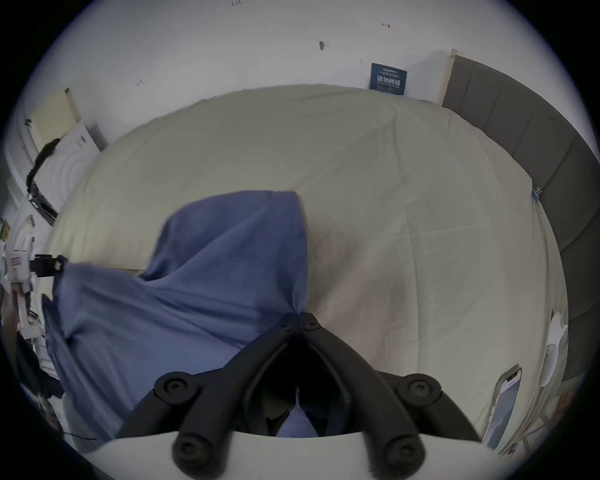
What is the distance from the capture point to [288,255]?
162 millimetres

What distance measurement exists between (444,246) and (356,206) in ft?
0.367

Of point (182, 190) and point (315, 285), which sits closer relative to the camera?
point (315, 285)

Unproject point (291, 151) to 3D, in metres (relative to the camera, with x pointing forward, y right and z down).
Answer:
(0.246, -0.013, -0.134)

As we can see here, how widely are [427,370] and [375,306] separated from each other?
83 mm

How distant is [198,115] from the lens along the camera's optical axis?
437 millimetres

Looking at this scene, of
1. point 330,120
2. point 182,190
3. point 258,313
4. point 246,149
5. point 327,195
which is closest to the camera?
point 258,313

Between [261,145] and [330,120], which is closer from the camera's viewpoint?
[261,145]

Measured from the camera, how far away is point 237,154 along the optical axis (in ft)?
0.838

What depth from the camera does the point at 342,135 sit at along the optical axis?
0.262 meters

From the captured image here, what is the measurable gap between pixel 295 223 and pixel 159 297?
0.167m

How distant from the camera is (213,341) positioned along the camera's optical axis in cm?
12.8

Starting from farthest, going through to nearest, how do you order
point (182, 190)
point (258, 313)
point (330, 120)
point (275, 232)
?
point (330, 120), point (182, 190), point (275, 232), point (258, 313)

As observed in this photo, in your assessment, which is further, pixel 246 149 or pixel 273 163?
pixel 246 149

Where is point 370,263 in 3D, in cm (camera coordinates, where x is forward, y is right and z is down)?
(15.5, 6.5, 2.1)

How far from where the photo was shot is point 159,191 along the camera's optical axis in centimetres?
23.4

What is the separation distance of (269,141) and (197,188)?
13.9 centimetres

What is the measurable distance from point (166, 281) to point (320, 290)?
0.156m

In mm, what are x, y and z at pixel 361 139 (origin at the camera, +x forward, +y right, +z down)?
(252, 102, -166)

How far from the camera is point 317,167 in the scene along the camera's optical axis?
22.1 centimetres

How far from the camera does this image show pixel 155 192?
9.23 inches

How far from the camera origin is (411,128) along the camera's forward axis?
27.9 cm

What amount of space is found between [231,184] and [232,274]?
12.7 centimetres
